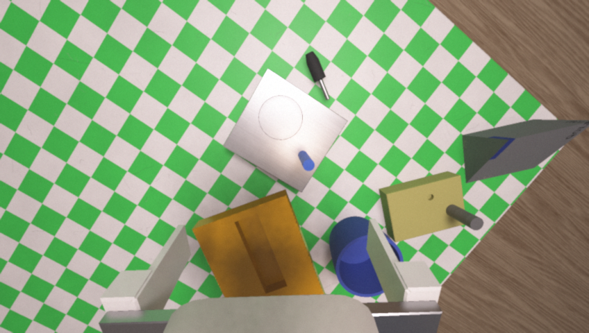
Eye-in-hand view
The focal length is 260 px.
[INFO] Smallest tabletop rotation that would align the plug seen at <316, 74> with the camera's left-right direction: 66°
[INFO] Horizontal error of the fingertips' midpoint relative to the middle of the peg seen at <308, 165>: 4 centimeters
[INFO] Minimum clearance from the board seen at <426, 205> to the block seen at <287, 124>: 7 centimeters
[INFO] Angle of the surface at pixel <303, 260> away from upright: 90°
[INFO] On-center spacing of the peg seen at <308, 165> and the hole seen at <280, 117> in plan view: 4 centimeters
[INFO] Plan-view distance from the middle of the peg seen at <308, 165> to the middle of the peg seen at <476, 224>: 15 centimeters
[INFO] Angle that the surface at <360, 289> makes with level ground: 88°
